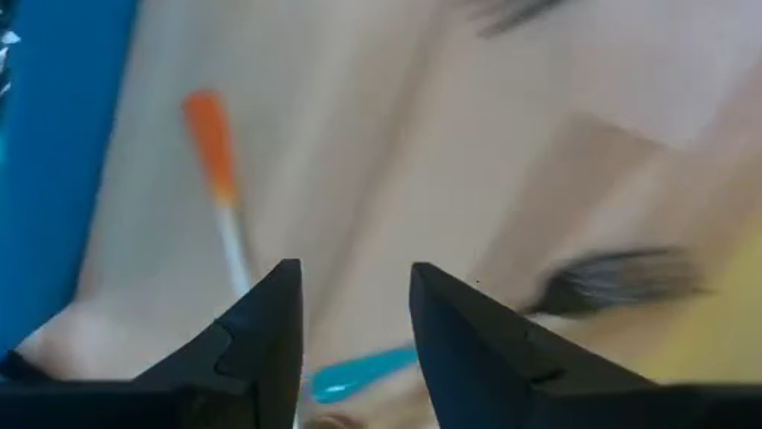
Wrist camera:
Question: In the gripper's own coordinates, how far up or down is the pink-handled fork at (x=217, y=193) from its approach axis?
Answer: Down: 26mm

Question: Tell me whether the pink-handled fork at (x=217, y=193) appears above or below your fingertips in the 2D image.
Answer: Above

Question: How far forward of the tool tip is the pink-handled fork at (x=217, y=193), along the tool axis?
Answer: 132mm

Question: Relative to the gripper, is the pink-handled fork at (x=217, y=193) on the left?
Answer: Yes

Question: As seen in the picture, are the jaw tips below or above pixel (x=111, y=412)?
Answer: Above

